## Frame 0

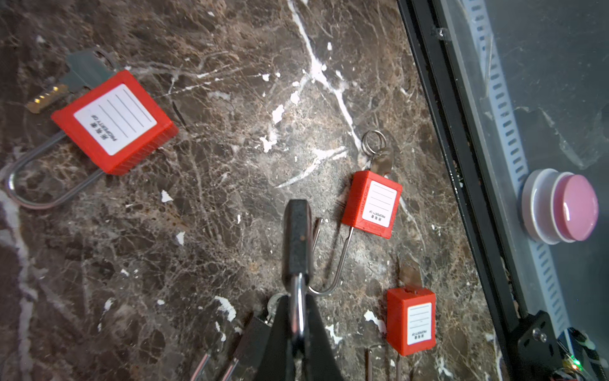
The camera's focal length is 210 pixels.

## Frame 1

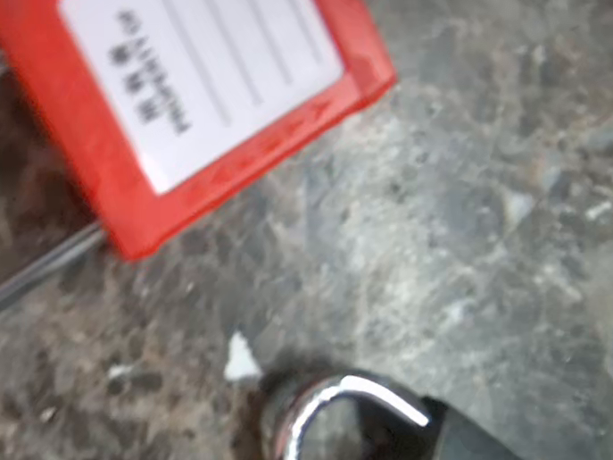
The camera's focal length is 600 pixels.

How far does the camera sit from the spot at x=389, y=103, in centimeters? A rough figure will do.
12cm

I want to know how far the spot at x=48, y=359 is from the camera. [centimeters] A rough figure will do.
9cm

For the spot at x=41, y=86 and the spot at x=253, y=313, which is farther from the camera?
The spot at x=253, y=313

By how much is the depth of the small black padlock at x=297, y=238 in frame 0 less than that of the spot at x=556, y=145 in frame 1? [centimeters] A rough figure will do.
5cm

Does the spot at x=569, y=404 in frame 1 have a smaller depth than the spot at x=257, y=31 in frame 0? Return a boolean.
True

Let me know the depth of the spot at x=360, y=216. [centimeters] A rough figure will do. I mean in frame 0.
17cm

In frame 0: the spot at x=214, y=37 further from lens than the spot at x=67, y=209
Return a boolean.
True

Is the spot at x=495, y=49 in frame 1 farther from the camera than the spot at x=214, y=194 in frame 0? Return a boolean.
False

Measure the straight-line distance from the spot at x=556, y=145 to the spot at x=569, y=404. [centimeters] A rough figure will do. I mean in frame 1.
5cm

